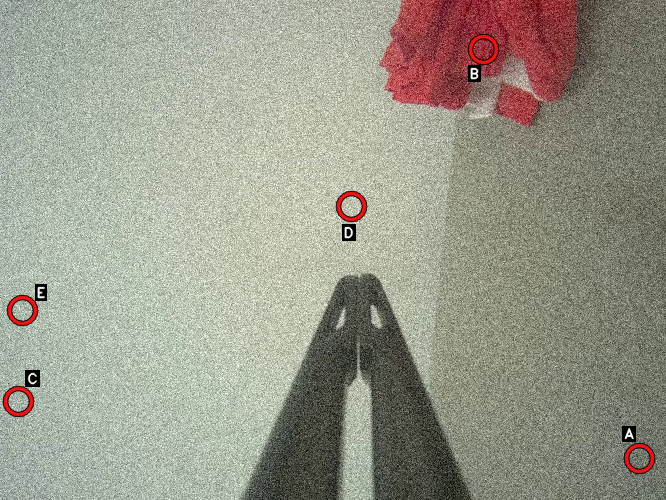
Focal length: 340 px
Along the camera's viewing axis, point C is 614 millimetres out.
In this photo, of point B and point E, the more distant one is point E.
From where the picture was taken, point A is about 123 millimetres away.
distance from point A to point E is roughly 769 millimetres
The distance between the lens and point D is 546 millimetres.
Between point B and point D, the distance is 373 millimetres.
